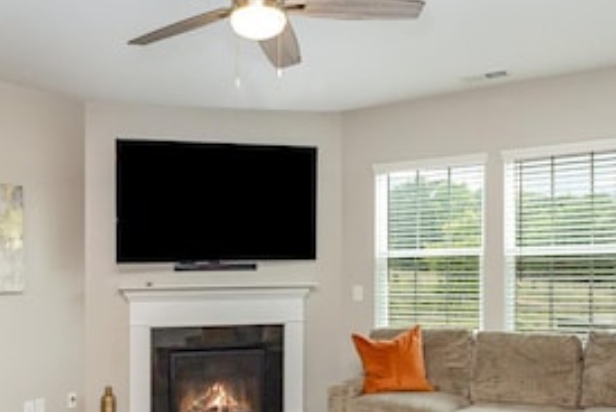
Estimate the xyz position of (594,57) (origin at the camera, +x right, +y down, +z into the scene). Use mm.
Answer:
(1764, -897, 4427)

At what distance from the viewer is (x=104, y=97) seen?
4939 mm

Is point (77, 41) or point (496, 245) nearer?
point (77, 41)

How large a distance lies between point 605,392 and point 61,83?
4099 millimetres

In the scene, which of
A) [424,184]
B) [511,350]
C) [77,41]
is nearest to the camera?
[77,41]

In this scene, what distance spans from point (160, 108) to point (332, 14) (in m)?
2.83

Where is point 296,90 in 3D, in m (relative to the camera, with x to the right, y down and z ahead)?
(-0.10, -0.81, 4.92)

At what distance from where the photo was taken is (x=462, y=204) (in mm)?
5206

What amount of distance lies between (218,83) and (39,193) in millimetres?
1528

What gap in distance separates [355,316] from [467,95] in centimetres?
192

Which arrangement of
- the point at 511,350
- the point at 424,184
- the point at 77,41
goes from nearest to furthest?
the point at 77,41 → the point at 511,350 → the point at 424,184

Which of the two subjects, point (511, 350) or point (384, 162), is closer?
point (511, 350)

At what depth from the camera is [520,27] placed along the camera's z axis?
3837mm

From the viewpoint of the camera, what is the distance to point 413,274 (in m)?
5.33

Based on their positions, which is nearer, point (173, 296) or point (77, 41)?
point (77, 41)

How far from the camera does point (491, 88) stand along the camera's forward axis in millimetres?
5084

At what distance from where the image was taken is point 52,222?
15.8 ft

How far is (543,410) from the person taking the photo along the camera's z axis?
4.11m

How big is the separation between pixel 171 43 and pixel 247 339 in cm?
235

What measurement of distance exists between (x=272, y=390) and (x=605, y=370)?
2.35m

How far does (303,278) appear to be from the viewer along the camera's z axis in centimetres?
544

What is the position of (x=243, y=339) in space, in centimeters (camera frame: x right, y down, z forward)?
(-52, 106, 508)

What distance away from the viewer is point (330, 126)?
564cm
